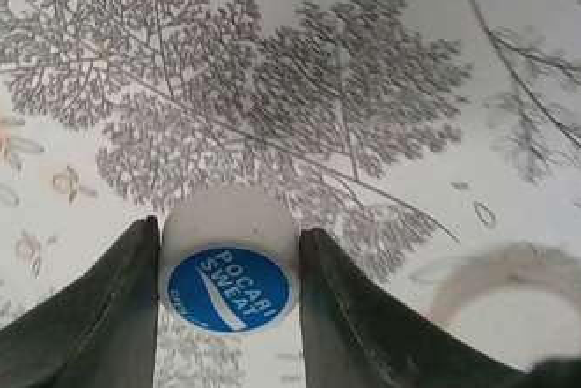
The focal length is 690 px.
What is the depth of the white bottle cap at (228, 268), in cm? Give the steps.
True span ≈ 3.0 cm
Opposite edges: (228, 187), (228, 332)
Span in the image = 332 − 187 = 145 px
Depth = focal length × true span ÷ span in the image = 690 × 3.0 ÷ 145 = 14.3 cm
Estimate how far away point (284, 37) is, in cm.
16.3
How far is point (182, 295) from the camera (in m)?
0.138
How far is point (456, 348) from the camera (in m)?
0.082
